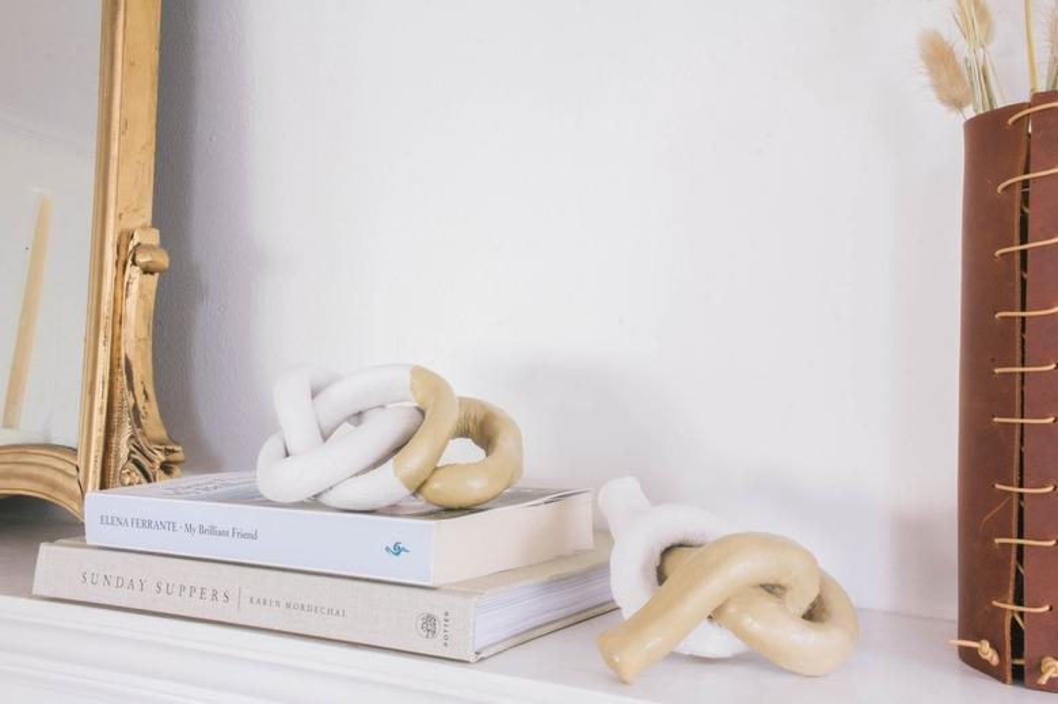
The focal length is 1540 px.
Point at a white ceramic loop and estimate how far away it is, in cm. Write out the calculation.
Pixel: (649, 550)
Endpoints: (616, 479), (716, 657)
Span in the image = √((716 − 616)² + (657 − 479)²) = 204 px
True span ≈ 10.4 cm
Depth = focal length × true span / span in the image = 1540 × 10.4 / 204 = 78.5 cm
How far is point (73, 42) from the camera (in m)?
1.150
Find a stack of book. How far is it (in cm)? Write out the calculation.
Pixel: (338, 566)
Endpoints: (41, 550), (606, 578)
Span in the image = √((606 − 41)² + (578 − 550)²) = 566 px
True span ≈ 30.2 cm
Depth = focal length × true span / span in the image = 1540 × 30.2 / 566 = 82.2 cm
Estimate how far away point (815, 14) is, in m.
0.952
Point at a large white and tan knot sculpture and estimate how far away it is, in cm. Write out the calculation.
Pixel: (383, 441)
Endpoints: (271, 436), (521, 446)
Span in the image = √((521 − 271)² + (446 − 436)²) = 250 px
True span ≈ 13.5 cm
Depth = focal length × true span / span in the image = 1540 × 13.5 / 250 = 83.2 cm
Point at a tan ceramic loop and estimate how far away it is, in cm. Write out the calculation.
Pixel: (742, 607)
Endpoints: (598, 639), (848, 601)
Span in the image = √((848 − 598)² + (639 − 601)²) = 253 px
True span ≈ 12.1 cm
Depth = focal length × true span / span in the image = 1540 × 12.1 / 253 = 73.7 cm
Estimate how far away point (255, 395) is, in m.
1.169
